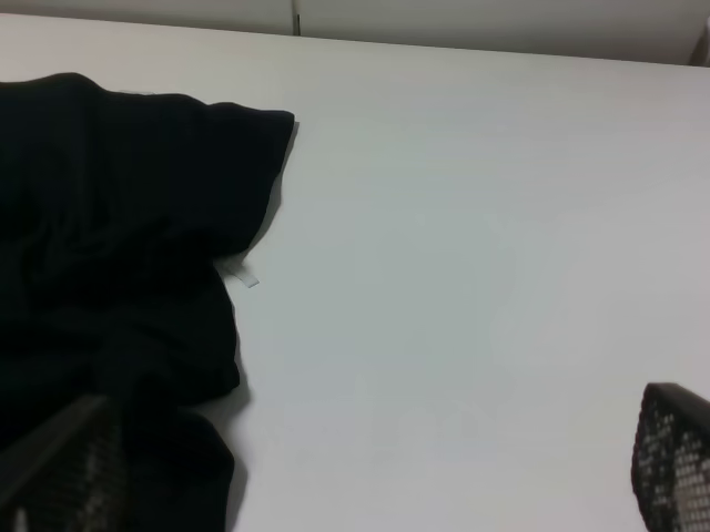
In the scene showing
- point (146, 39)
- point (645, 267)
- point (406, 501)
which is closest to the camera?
point (406, 501)

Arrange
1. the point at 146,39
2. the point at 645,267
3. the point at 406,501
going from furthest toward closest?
the point at 146,39, the point at 645,267, the point at 406,501

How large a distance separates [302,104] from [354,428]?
0.328 m

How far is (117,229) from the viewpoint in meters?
0.430

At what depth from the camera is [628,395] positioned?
16.23 inches

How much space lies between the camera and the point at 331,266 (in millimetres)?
480

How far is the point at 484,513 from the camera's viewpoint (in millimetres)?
358

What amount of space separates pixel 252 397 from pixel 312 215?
16.4 centimetres

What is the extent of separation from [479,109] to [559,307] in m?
0.231

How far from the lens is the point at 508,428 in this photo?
394 mm

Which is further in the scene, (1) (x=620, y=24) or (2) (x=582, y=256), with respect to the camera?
(1) (x=620, y=24)

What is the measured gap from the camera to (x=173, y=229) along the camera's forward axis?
0.444m

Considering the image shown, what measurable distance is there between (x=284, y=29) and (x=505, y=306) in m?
0.423

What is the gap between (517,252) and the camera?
0.494 metres

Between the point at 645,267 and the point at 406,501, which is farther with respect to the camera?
the point at 645,267

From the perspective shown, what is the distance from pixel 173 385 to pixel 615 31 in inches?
22.60

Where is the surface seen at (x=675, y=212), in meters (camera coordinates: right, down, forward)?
(0.246, -0.042, 0.528)

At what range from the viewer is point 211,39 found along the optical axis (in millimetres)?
679

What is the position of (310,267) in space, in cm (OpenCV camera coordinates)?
(-3.4, 0.1, 47.8)

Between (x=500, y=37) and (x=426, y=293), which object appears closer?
(x=426, y=293)

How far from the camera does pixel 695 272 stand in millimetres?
484

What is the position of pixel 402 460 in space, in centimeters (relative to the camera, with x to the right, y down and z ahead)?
(2.5, 10.8, 37.8)

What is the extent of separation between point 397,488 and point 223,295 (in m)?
0.166
